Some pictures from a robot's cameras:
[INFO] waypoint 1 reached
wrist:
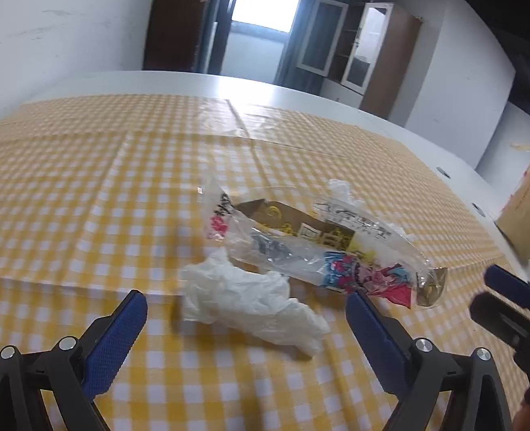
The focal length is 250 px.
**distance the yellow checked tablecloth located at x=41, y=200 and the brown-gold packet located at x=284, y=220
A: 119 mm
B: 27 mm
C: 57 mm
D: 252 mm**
D

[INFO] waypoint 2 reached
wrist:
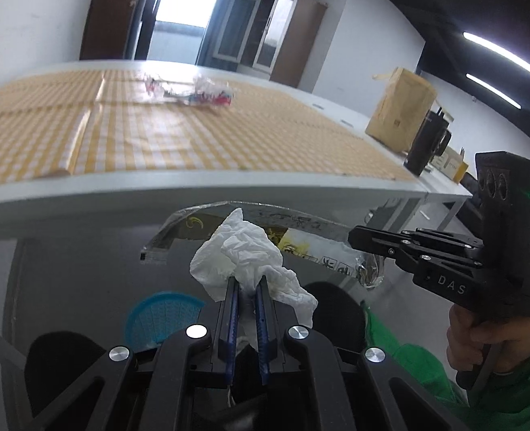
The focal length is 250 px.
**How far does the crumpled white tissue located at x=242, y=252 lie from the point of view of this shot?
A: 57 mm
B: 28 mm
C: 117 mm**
C

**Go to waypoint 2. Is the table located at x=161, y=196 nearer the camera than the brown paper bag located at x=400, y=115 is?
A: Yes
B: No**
A

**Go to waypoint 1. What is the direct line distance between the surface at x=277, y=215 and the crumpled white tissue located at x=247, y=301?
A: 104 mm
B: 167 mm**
A

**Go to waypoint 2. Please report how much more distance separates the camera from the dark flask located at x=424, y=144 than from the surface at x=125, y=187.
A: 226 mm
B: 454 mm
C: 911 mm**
B

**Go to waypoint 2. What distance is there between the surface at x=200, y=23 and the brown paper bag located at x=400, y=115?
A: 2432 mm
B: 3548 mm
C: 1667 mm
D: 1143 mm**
B

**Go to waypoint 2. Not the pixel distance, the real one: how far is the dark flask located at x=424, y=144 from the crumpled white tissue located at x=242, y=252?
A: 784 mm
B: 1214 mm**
A

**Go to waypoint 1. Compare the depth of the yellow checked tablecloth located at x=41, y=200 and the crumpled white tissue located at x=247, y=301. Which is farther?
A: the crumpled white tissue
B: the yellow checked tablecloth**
B

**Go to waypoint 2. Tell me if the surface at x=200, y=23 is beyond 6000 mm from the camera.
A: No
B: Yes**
A

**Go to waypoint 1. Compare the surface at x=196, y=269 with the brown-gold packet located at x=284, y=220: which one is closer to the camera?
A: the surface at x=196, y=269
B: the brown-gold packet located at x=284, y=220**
A

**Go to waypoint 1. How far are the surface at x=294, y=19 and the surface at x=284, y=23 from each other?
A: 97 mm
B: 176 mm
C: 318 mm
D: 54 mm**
C

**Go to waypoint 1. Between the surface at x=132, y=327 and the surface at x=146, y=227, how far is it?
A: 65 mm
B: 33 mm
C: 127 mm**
C

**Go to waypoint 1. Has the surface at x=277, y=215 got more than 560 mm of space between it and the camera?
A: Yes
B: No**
B

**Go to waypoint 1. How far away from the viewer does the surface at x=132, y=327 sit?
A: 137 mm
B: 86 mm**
B

